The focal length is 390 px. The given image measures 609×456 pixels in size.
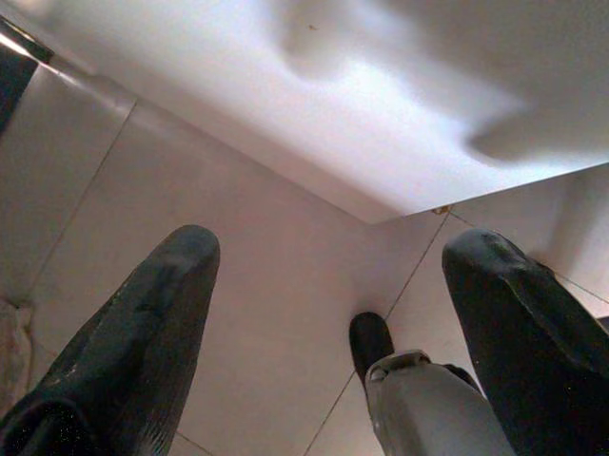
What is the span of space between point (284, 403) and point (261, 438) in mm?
69

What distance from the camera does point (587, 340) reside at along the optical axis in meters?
0.061

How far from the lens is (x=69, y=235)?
67.2 cm

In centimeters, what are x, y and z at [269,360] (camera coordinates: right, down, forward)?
(-5.4, 21.7, 62.4)

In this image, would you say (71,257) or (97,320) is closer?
(97,320)

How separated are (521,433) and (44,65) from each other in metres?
0.857

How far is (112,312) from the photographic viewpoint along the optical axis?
6.5 cm

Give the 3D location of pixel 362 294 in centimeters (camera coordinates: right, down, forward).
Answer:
(9.3, 10.8, 61.8)

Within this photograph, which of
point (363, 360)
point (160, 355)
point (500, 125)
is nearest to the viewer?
point (160, 355)

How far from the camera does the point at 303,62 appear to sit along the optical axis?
0.148 m

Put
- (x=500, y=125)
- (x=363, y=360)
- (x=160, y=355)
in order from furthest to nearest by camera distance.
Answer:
(x=363, y=360) > (x=500, y=125) > (x=160, y=355)

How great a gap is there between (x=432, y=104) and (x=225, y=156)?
1.825 ft

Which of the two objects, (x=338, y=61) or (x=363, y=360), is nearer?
(x=338, y=61)

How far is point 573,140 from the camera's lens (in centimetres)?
10.4

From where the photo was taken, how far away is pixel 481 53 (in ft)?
0.291

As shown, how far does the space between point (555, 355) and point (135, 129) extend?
715mm

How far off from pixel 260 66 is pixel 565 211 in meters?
0.606

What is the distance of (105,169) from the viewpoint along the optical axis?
0.671m

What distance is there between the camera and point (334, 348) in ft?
2.031

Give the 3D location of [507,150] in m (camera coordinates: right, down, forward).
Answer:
(0.068, -0.025, 0.128)

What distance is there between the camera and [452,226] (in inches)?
24.12

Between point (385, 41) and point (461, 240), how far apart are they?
5.9cm
